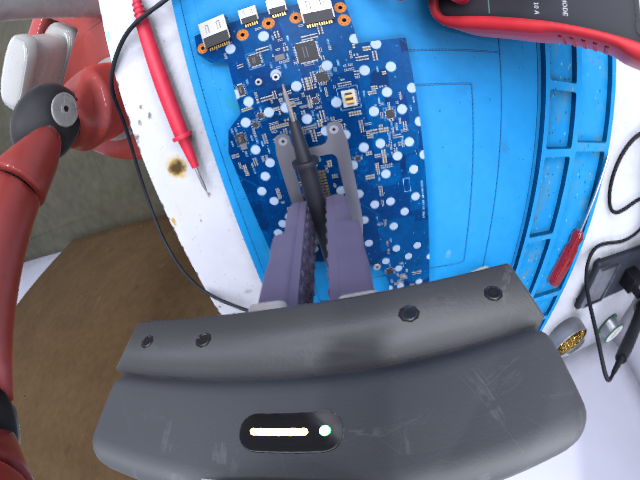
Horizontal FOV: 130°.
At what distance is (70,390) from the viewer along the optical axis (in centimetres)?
37.6

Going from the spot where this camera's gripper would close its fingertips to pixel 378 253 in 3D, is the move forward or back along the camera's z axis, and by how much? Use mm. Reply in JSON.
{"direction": "forward", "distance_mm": 39}

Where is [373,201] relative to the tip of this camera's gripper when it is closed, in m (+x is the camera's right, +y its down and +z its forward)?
(0.032, -0.010, 0.017)

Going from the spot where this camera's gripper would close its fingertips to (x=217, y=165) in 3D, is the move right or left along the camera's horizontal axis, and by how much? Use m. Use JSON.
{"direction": "left", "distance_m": 0.062}

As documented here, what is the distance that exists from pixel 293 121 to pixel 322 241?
6.6 cm

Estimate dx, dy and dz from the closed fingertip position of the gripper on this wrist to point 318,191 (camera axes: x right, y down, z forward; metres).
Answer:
(-0.001, -0.010, -0.016)

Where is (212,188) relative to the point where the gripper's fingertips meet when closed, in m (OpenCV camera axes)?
(-0.070, -0.019, 0.019)

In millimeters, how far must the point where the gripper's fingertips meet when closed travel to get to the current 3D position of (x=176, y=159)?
99

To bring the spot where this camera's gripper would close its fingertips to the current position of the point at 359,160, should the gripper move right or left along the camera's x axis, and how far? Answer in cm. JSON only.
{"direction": "right", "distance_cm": 2.2}

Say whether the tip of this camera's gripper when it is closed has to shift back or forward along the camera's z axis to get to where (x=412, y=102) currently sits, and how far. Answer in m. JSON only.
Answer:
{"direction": "back", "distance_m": 0.018}

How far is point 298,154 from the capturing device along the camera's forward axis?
0.411ft

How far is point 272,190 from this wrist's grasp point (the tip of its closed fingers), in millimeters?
35

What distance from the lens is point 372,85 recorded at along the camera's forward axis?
0.130m

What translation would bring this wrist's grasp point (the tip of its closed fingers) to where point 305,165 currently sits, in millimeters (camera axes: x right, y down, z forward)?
(-7, -20, -27)

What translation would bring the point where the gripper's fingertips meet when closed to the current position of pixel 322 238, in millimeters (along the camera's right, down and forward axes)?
(1, 13, 0)

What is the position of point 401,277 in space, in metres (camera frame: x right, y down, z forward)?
(0.061, 0.028, 0.203)

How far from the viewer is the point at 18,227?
17.5 centimetres

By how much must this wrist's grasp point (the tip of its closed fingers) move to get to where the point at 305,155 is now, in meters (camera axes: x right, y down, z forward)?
(-0.007, -0.025, -0.027)
